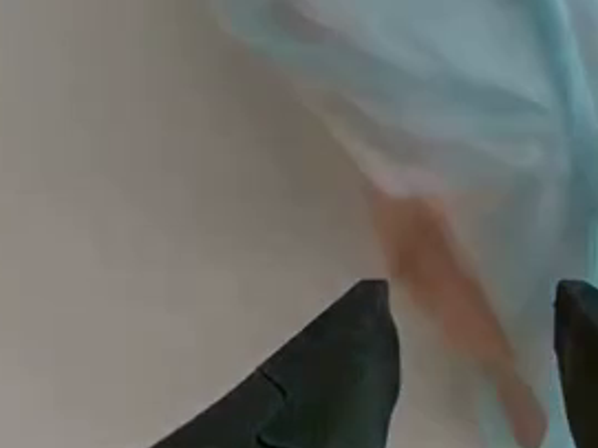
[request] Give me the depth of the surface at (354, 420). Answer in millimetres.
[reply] 74
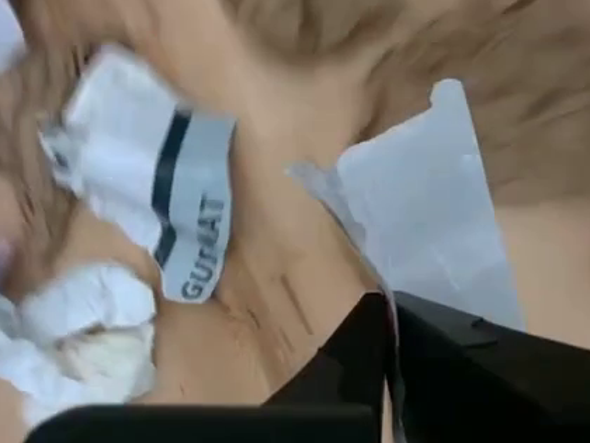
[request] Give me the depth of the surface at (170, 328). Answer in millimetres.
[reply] 251
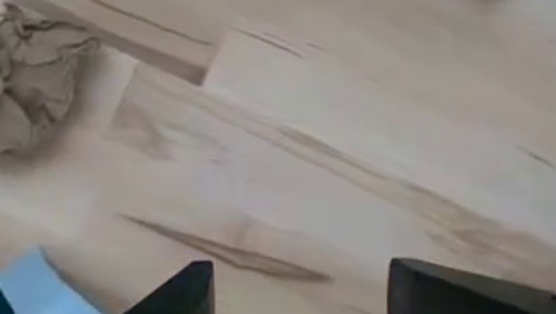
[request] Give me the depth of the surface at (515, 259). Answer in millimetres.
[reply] 284
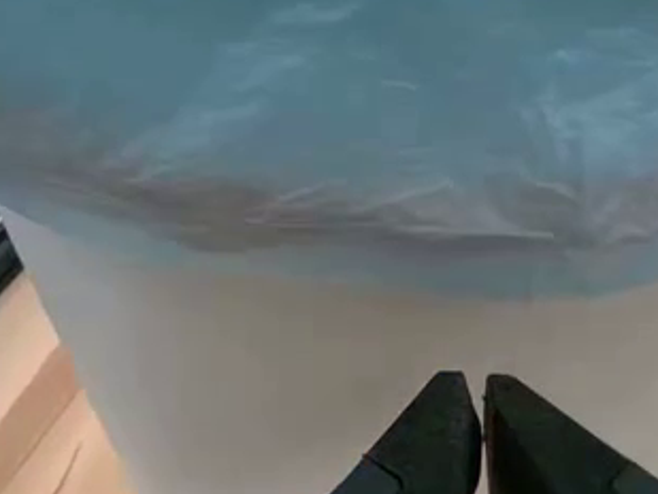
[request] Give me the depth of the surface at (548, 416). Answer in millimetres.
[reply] 85
